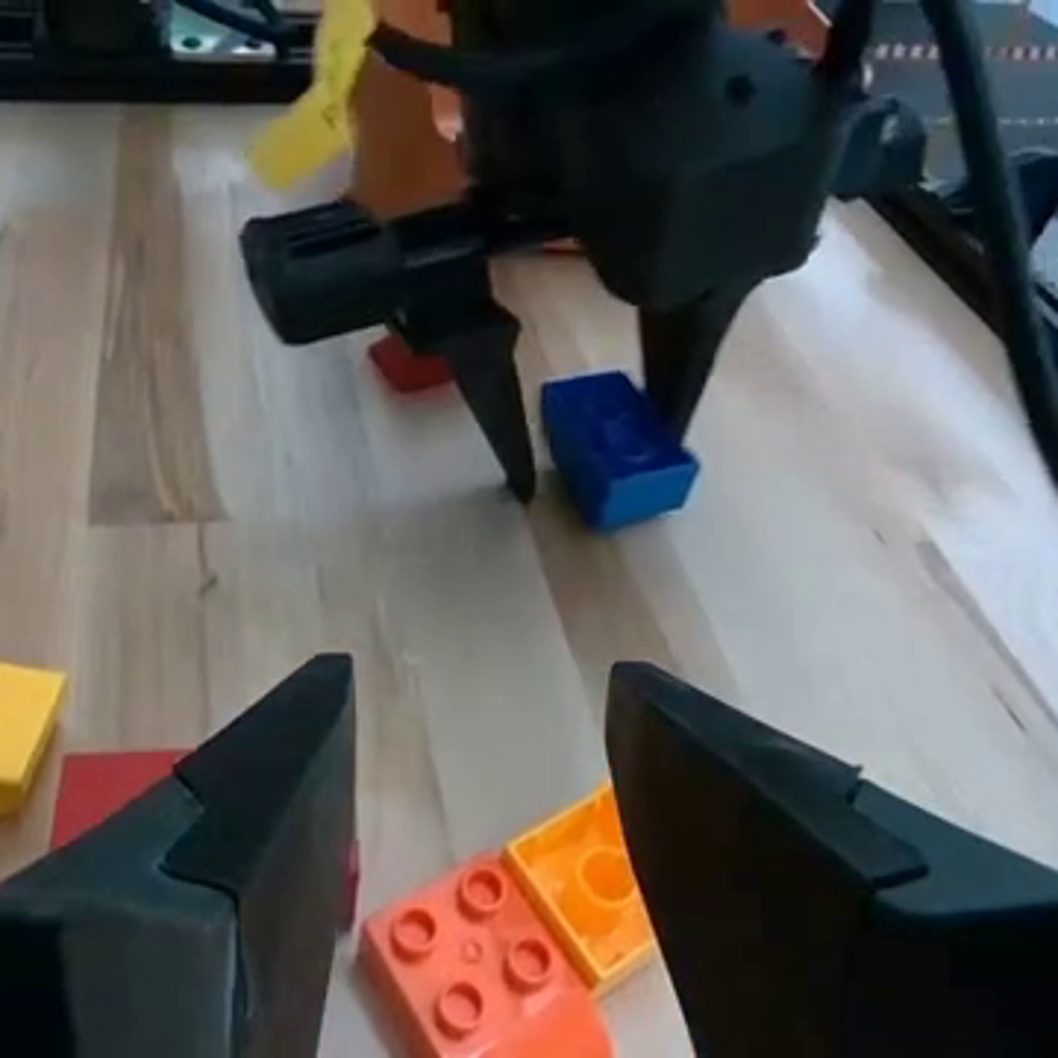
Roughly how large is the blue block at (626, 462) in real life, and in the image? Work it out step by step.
True span ≈ 5.0 cm
Edges: (596, 373), (645, 518)
Span in the image = √((645 − 596)² + (518 − 373)²) = 153 px
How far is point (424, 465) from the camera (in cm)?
30.9
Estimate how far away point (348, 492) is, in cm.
29.8
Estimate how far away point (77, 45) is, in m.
0.459
